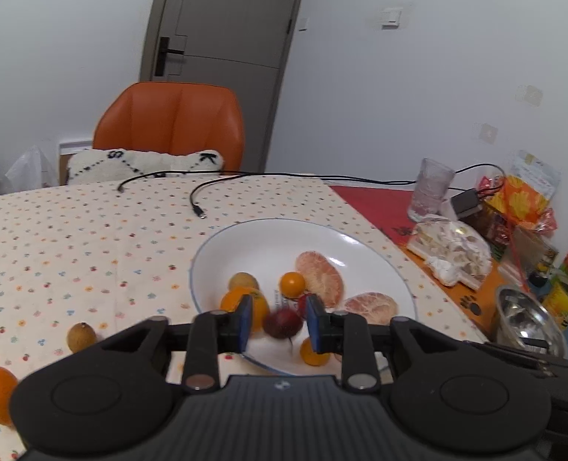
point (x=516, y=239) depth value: 396 mm
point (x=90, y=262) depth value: 239 mm
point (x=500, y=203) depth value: 530 mm
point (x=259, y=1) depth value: 1220 mm
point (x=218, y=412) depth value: 48 mm
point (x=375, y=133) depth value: 1019 mm
